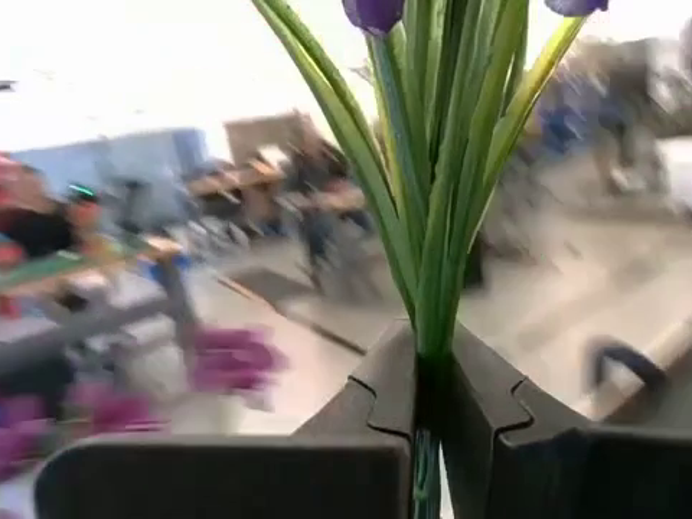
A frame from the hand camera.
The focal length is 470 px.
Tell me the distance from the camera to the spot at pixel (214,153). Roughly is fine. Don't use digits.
Four hundred twenty-four centimetres
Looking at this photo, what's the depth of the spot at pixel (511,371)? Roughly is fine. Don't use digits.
Eight centimetres
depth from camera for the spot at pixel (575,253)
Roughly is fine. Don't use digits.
Three hundred seventy centimetres
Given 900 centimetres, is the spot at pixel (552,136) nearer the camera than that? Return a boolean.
True
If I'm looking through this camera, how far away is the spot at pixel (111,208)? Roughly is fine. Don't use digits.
Three hundred forty-three centimetres
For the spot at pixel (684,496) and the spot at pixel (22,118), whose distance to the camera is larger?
The spot at pixel (22,118)
